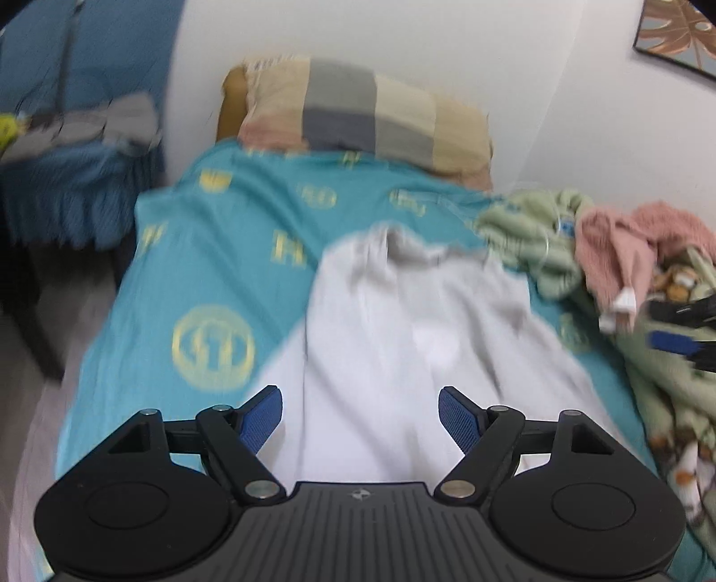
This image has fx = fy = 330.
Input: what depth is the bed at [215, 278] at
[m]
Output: 0.315 m
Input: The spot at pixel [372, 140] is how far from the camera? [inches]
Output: 27.3 in
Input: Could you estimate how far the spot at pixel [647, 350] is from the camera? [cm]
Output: 34.6 cm
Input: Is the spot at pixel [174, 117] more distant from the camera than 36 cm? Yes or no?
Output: Yes
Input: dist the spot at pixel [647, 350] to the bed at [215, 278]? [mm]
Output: 566 mm
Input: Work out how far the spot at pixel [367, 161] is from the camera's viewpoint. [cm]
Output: 66.5 cm
